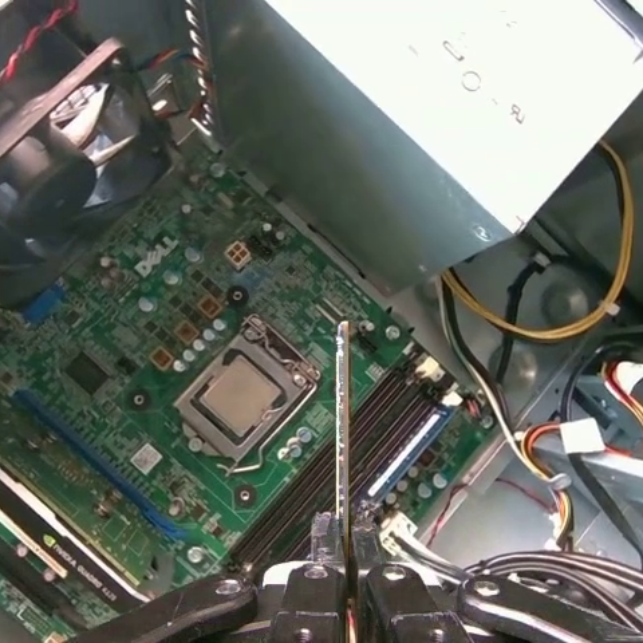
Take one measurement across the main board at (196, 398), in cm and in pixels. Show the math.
Physical size ≈ 19.2 cm
Opposite edges: (18, 509), (364, 294)
Size in pixels = √((364 - 18)² + (509 - 294)²) = 407 px
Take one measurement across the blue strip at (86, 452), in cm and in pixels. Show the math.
Physical size ≈ 11.2 cm
Opposite edges: (18, 390), (181, 539)
Size in pixels = √((181 - 18)² + (539 - 390)²) = 221 px
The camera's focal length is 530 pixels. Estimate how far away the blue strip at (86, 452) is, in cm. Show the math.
Depth = focal length × physical size / size in pixels = 530 × 11.2 / 221 = 26.9 cm
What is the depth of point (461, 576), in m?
0.239
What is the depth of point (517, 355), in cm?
31.5
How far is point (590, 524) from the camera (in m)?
0.262
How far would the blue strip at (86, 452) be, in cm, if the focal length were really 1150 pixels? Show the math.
Depth = focal length × physical size / size in pixels = 1150 × 11.2 / 221 = 58.3 cm
